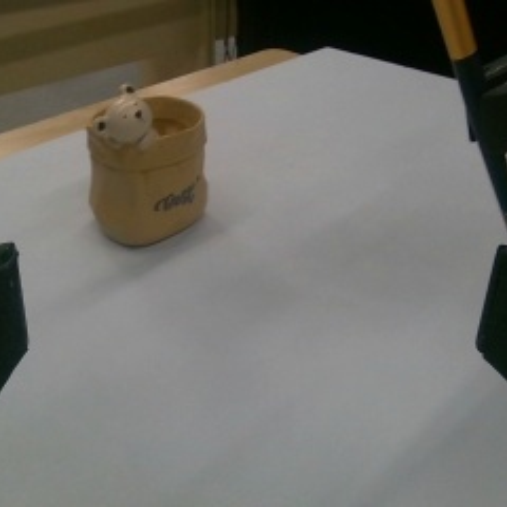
For the small tan sack-shaped pot, the width is 7.1 cm.
Along the camera's viewing axis, the small tan sack-shaped pot is 28.6 cm out.
